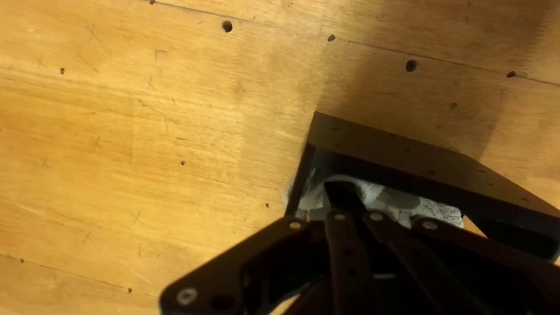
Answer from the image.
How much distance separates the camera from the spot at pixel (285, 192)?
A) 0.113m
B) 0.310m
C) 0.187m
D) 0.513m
B
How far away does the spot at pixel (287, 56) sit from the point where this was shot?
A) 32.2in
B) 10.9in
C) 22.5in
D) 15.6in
B
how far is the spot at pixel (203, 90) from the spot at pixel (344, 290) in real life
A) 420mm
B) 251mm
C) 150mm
B
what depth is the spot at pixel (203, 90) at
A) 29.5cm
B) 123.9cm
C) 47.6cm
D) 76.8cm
A
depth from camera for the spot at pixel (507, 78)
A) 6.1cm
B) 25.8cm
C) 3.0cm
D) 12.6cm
B
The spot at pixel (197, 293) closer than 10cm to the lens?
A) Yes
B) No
A
